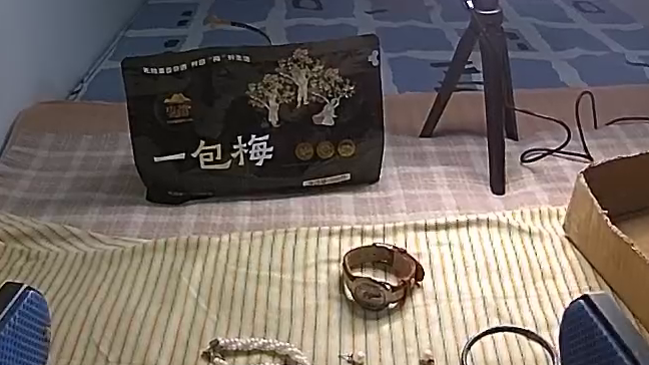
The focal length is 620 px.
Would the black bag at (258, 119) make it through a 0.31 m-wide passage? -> Yes.
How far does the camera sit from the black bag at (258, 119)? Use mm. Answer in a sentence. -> The depth of the black bag at (258, 119) is 572 mm.
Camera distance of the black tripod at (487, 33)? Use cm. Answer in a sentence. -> In camera coordinates, the black tripod at (487, 33) has a depth of 58 cm.
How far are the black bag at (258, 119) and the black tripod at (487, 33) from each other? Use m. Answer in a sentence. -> The black tripod at (487, 33) lies at a distance from the black bag at (258, 119) of about 0.24 m.
